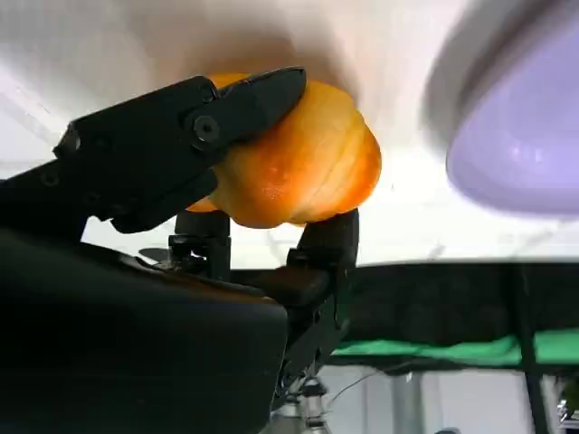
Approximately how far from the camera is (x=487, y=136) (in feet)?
0.573

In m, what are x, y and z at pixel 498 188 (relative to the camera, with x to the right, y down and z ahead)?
(0.124, -0.019, 0.209)

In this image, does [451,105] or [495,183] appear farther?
[495,183]

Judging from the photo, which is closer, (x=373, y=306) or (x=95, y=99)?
(x=95, y=99)

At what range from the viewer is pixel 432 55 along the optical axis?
141mm

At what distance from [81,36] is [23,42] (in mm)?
25

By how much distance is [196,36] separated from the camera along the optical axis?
137 mm

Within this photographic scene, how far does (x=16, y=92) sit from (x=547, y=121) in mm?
255

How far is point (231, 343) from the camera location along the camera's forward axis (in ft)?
0.218

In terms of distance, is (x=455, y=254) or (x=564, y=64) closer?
(x=564, y=64)

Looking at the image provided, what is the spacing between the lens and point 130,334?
0.054 m

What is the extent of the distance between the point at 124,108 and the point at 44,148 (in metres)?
0.187

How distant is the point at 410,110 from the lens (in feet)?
0.570

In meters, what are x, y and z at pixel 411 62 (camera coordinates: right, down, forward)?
(0.050, -0.065, 0.145)

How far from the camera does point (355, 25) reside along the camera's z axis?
0.130m

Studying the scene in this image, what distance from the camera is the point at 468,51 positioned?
5.41 inches

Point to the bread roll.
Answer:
[303, 166]

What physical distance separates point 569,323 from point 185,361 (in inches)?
29.79
